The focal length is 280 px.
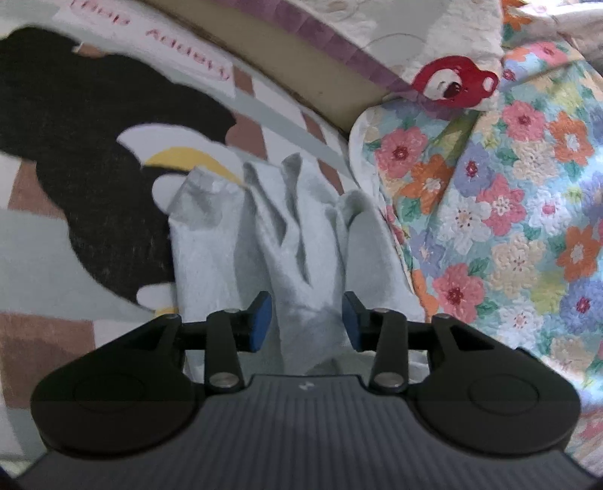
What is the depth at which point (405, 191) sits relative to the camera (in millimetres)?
740

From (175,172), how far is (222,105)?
0.492 ft

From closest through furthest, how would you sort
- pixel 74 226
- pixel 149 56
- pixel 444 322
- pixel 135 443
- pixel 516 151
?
pixel 135 443
pixel 444 322
pixel 74 226
pixel 149 56
pixel 516 151

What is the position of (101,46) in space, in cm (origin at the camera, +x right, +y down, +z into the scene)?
(-21.4, -20.3, 18.6)

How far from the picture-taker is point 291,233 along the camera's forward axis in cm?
18.2

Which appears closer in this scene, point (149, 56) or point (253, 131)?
point (149, 56)

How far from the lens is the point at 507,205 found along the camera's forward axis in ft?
1.98

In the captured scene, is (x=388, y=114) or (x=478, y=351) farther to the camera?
(x=388, y=114)

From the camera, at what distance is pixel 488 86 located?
1.651 ft

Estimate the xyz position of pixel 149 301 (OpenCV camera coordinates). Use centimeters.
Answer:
(-10.2, 4.2, 16.4)

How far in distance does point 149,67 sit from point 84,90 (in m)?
0.10

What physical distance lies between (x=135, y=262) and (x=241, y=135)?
0.22m

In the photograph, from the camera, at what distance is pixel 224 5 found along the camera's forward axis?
0.31 metres

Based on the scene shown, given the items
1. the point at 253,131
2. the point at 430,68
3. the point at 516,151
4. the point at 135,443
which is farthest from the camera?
the point at 516,151

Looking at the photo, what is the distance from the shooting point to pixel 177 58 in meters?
0.28

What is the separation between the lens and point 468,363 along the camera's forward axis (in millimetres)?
61

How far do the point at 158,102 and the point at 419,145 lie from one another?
0.66 meters

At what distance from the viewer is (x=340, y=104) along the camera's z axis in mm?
597

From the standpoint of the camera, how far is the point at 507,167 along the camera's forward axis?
2.017ft

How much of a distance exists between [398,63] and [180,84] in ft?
1.42

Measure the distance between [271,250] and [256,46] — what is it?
42.2 centimetres

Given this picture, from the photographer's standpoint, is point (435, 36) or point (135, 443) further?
point (435, 36)

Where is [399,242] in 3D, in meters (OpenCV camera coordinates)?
(0.235, 0.012, 0.656)
